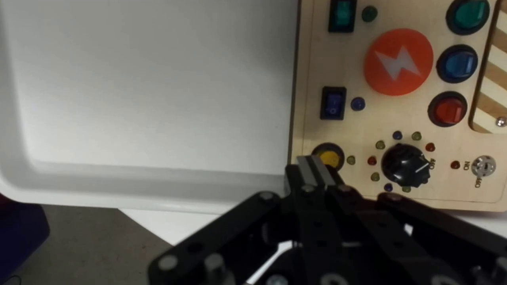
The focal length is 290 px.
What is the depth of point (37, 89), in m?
0.228
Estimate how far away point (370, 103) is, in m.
0.190
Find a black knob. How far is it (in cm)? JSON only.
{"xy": [405, 164], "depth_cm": 18.8}
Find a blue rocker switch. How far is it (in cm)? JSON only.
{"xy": [332, 103], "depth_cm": 19.1}
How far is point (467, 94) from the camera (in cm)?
18.3
